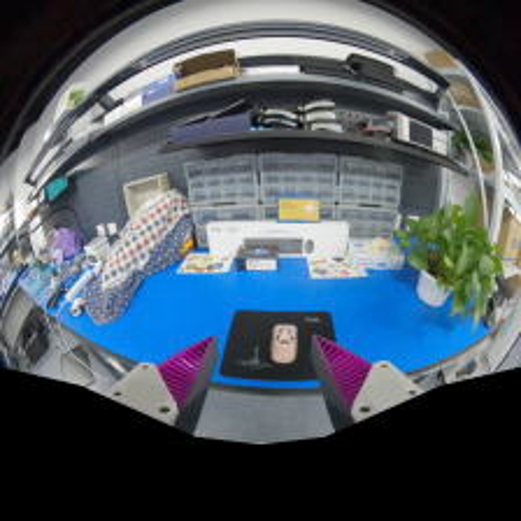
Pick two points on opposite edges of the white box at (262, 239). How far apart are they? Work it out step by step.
Physical size ≈ 54.0 cm
Endpoints: (208, 239), (347, 239)
Apparent size = 347 - 208 = 139 px
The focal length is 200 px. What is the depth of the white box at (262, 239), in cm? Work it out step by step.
Depth = focal length × physical size / apparent size = 200 × 54.0 / 139 = 77.7 cm
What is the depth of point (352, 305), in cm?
53.4
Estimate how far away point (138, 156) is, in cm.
84.6
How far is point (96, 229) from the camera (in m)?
1.12
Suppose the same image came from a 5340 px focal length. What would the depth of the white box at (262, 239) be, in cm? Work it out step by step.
Depth = focal length × physical size / apparent size = 5340 × 54.0 / 139 = 2074.5 cm
